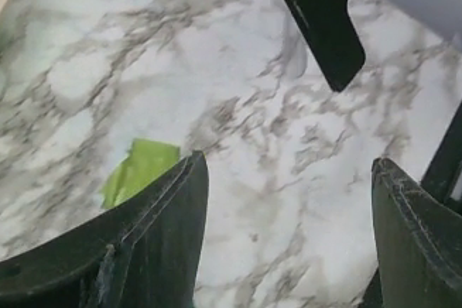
Is the bag seen at (140, 170) at a distance of less than 5 inches from the tips of the gripper fingers? True or false? -> False.
